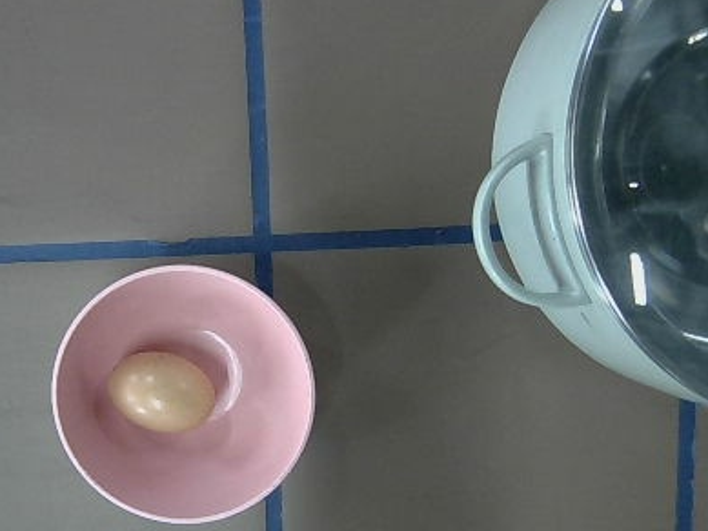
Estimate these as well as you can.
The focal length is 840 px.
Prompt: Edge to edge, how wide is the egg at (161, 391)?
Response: About 0.057 m, judging by the image.

